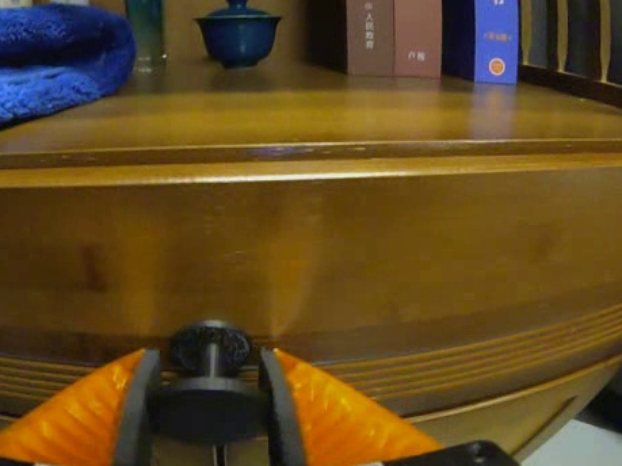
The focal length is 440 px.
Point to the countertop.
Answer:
(285,115)

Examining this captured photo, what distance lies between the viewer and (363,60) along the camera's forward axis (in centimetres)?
29.5

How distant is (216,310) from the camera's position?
0.411 feet

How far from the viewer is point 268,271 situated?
121mm

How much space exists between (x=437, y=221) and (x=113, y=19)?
0.697ft

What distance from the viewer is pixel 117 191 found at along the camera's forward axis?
0.10 metres

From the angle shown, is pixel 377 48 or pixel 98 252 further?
pixel 377 48

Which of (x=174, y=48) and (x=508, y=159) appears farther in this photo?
(x=174, y=48)

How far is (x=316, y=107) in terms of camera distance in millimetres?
176

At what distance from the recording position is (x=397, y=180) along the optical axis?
115 millimetres

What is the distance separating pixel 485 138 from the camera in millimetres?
137

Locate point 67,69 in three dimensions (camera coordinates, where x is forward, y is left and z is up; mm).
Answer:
(183, 120, 93)

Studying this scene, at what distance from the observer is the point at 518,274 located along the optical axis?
141mm

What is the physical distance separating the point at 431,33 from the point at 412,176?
0.781 ft

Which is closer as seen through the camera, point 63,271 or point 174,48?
point 63,271

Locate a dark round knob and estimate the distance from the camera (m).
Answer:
(209, 351), 0.124 m

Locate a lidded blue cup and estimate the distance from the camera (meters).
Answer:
(239,31), 0.301 meters

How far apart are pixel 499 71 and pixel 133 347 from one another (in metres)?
0.32

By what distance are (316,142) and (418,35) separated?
227mm

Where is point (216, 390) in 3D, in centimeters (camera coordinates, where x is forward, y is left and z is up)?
(10.5, 2.2, -4.7)
